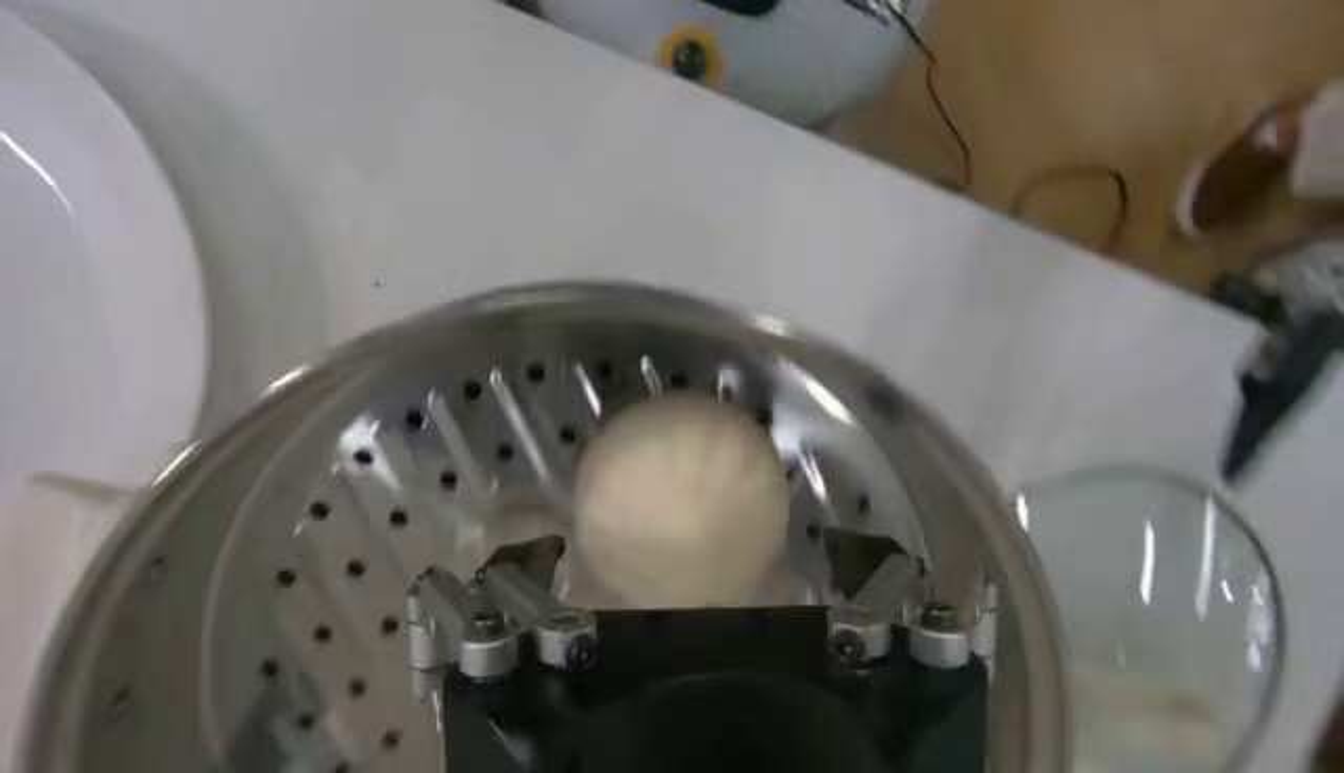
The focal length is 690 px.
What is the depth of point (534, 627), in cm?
15.2
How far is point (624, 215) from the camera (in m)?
0.385
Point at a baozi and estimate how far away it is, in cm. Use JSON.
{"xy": [677, 498], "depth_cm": 21.7}
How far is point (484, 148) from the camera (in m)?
0.369
